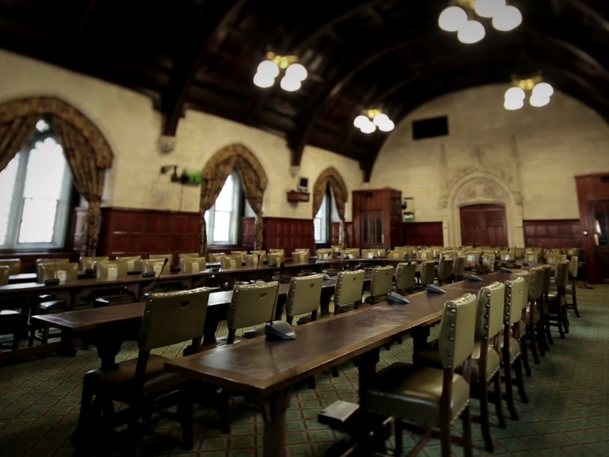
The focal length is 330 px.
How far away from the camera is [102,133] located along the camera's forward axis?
8073 mm

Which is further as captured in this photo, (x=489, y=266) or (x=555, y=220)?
(x=555, y=220)

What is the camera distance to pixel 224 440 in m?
2.20

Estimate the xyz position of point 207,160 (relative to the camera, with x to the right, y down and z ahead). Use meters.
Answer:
(-2.72, -1.95, 9.78)

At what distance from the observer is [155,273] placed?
4.78m

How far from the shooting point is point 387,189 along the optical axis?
13.5m

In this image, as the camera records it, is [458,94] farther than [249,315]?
Yes

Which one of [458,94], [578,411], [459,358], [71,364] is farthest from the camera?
[458,94]

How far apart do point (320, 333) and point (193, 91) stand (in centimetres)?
895

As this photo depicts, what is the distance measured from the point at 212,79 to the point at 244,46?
1.22 meters

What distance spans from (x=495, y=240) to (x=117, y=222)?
12465 mm

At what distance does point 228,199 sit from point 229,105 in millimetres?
2976

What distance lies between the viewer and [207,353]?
1641 millimetres

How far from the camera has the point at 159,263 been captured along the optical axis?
5709mm

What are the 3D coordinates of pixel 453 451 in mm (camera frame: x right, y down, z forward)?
(925, 1380, 1946)

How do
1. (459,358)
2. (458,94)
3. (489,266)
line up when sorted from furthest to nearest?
(458,94) > (489,266) > (459,358)

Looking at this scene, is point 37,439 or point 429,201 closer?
point 37,439

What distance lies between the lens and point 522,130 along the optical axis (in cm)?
1175

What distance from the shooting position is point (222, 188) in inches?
413

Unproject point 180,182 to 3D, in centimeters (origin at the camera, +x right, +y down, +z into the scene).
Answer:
(-325, -125, 921)

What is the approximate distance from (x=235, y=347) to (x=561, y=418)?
2369 millimetres

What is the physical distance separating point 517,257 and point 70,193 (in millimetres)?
11524

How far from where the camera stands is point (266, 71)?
696cm
